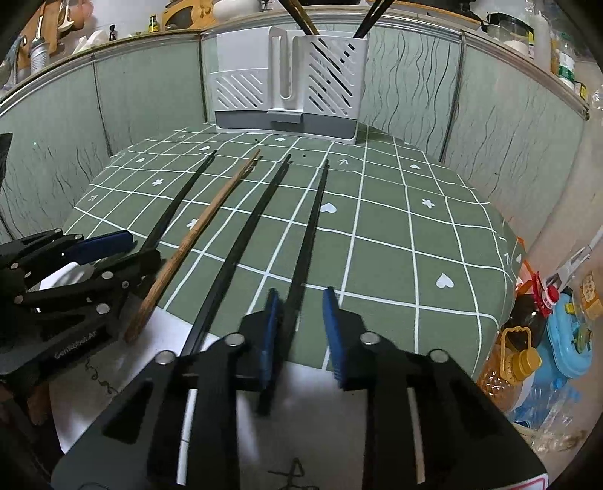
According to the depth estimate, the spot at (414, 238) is 17.1 cm from the camera.
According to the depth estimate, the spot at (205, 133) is 35.5 cm from the camera.
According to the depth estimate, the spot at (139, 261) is 12.4 cm from the camera.
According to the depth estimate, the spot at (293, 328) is 11.7 cm from the camera.
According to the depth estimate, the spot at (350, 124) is 29.7 cm from the camera.
